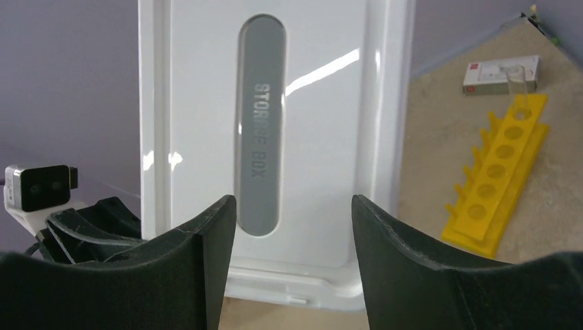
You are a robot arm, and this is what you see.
**What's the distance to the white lid at (x=333, y=155) from the camera position?**
~19.3 cm.

**Which direction and how far sideways to align the fingertips with the yellow holed rack at (x=480, y=213)?**
Right 24.7 cm.

**Does the TCP fall short of the yellow holed rack at (x=480, y=213) after 5 cm along its heading?**
Yes.

**Work out how far left or right the white lid at (x=333, y=155) is from the claw.**
Right 2.5 cm.

